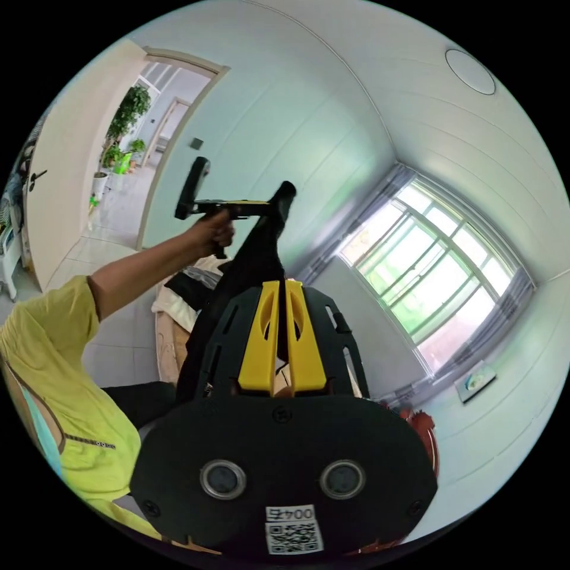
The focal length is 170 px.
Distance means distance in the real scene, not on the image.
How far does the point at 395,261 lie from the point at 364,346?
65.61 inches

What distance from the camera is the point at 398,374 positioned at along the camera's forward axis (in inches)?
87.54

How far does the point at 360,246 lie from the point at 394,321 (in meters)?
1.626

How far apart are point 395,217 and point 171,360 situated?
12.906 ft

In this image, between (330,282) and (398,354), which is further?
(330,282)

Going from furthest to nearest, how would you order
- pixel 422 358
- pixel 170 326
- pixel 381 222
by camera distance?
pixel 381 222 > pixel 422 358 > pixel 170 326

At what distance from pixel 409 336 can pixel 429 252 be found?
1521 mm

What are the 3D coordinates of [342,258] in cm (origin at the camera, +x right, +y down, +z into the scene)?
(119.6, -63.4, 327.4)

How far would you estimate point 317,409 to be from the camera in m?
0.046

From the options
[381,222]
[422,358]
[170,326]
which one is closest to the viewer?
[170,326]

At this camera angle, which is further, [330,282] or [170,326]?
[330,282]

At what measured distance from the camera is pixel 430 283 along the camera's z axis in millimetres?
2190

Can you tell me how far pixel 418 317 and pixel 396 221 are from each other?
6.083ft

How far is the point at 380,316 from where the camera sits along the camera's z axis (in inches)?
103.49

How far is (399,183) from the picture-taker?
2410 mm

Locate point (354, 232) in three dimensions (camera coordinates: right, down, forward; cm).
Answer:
(141.8, -116.2, 311.7)

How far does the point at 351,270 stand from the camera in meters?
3.111

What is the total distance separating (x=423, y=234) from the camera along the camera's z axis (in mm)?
2321

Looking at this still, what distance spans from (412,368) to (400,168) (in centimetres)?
377.8

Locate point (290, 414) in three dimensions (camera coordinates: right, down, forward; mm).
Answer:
(2, 41, 46)

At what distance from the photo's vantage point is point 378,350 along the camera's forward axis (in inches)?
100.30

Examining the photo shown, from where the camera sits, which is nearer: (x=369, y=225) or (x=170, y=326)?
(x=170, y=326)

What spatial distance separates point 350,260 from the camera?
10.590ft
